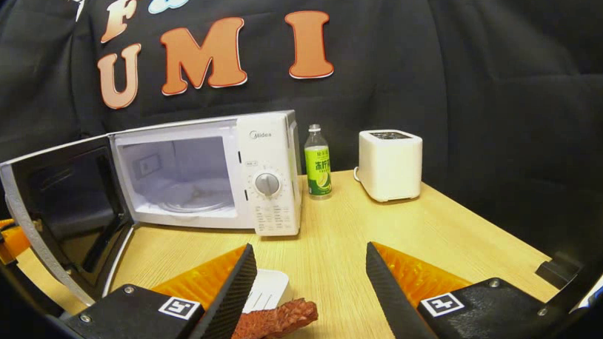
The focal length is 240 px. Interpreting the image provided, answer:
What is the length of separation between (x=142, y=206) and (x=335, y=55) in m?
0.804

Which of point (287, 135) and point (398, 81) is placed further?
point (398, 81)

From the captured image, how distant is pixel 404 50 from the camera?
0.723m

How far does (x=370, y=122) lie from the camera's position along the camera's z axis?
2.645 feet

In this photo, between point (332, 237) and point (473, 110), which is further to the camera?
point (473, 110)

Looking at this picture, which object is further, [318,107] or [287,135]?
[318,107]

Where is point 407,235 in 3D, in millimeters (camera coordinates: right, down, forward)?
(187, 138, 377)

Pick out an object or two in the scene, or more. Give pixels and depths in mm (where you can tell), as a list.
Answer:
- wooden table (350, 240): 392 mm
- white microwave (269, 174): 373 mm
- white toaster (390, 164): 487 mm
- small white dish (267, 289)
- door (54, 211)
- green-labelled bottle (317, 163): 590 mm

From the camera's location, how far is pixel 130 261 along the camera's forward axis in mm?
335

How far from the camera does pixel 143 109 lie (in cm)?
76.5

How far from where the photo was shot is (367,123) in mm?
807

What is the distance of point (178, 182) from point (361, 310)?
626 millimetres

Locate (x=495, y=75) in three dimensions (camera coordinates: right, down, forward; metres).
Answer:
(0.660, -0.335, 0.528)

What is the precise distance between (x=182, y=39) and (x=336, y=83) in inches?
24.80

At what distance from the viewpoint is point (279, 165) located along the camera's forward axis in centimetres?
37.3

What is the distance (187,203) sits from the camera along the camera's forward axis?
0.509m

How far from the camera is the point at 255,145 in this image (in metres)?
0.363

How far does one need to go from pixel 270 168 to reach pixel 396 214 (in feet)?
0.938
